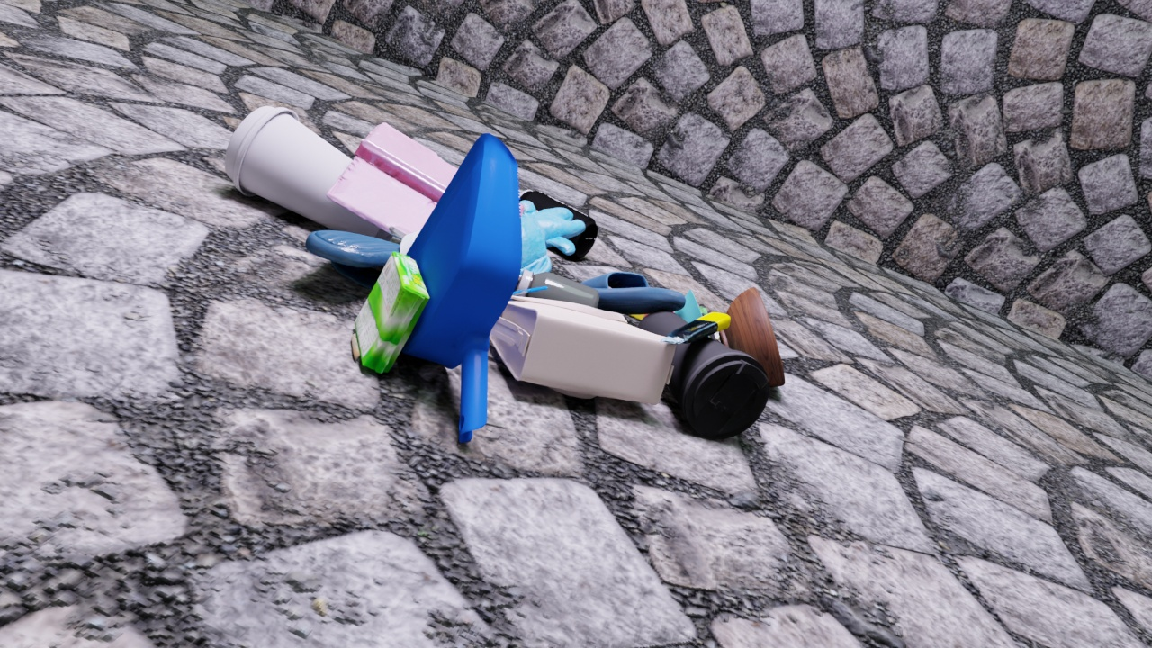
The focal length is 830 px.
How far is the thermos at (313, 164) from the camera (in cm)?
112.0
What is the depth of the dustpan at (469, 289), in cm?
79.9
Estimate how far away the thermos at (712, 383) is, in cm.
102.2
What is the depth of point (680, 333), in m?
1.282
